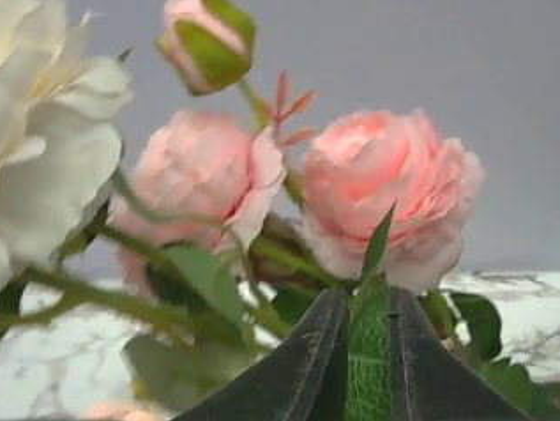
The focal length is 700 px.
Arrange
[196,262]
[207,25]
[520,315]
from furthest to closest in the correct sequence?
[520,315] > [207,25] > [196,262]

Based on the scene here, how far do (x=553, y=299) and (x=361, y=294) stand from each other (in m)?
0.507

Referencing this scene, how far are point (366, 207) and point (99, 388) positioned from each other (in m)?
0.619

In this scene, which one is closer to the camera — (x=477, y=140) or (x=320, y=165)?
(x=320, y=165)

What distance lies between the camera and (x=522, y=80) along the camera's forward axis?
56.0 centimetres

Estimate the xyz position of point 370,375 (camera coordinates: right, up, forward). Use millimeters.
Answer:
(28, -51, 212)

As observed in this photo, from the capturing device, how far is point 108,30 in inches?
25.81

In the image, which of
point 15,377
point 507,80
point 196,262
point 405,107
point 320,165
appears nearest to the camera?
point 196,262

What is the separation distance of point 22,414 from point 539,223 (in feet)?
1.883

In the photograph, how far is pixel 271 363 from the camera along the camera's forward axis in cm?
10.4

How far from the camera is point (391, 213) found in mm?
221

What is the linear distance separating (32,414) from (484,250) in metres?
0.504

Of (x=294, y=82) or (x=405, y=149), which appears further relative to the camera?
(x=294, y=82)

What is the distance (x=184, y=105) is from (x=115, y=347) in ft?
0.974

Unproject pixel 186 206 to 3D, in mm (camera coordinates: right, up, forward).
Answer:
(-25, 1, 196)

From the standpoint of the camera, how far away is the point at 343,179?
22.5cm

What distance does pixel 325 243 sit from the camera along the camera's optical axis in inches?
8.81

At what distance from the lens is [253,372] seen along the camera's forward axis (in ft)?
0.330

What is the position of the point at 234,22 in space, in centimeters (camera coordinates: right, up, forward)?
(-1.3, 5.6, 21.0)

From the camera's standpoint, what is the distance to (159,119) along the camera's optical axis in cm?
70.9

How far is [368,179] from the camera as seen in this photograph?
0.227 m

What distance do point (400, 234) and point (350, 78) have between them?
0.404m

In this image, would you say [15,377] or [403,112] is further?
[15,377]
